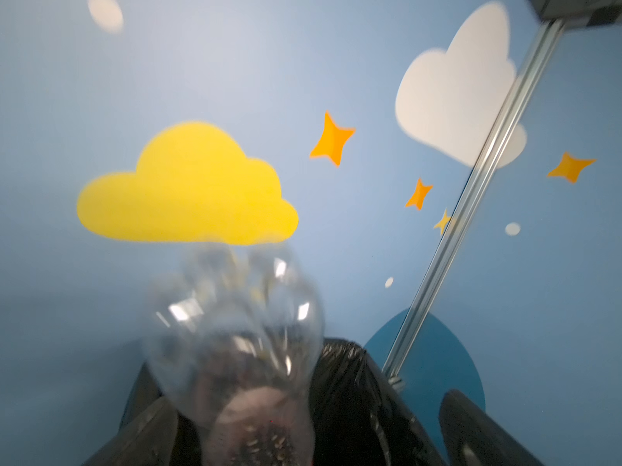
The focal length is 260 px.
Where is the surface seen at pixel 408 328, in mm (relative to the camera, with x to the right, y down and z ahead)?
(268, 251, 712)

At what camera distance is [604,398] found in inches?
17.86

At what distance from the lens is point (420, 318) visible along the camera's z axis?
0.702 meters

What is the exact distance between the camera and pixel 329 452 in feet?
1.248

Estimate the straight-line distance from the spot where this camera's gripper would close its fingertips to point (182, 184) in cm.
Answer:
24.0

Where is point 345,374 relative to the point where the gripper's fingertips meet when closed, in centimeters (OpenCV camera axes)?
(5.3, 13.4, 27.5)

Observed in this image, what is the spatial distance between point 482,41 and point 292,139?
14.71 inches

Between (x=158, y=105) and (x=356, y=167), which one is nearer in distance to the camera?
(x=158, y=105)

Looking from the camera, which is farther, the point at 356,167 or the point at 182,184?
the point at 356,167

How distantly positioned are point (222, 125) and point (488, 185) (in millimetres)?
595

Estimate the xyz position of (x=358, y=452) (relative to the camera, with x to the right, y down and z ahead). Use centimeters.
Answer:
(6.5, 27.8, 33.3)

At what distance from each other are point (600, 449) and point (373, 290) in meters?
0.470

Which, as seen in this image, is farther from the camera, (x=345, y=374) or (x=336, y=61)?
(x=345, y=374)

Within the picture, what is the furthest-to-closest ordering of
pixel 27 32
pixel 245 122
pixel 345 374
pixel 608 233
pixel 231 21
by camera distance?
1. pixel 608 233
2. pixel 345 374
3. pixel 245 122
4. pixel 231 21
5. pixel 27 32

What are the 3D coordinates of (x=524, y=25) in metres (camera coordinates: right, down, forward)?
(0.371, -0.336, 0.500)

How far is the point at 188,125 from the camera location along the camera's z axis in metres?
0.250

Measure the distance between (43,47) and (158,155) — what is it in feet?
0.293

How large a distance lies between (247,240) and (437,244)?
1.618ft

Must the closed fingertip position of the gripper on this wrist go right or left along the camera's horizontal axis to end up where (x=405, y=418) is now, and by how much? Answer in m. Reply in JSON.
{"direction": "right", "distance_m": 0.111}

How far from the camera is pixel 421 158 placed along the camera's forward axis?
48.0 centimetres

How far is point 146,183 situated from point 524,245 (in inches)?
26.71

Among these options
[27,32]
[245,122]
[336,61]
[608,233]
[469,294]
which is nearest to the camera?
[27,32]

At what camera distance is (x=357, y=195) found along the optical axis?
41.8 centimetres

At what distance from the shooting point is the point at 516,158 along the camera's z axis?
1.893 ft

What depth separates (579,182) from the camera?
504 mm

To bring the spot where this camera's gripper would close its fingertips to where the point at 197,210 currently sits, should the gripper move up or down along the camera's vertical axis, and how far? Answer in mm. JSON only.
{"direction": "up", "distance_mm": 81}

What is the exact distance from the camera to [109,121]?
21.6 centimetres
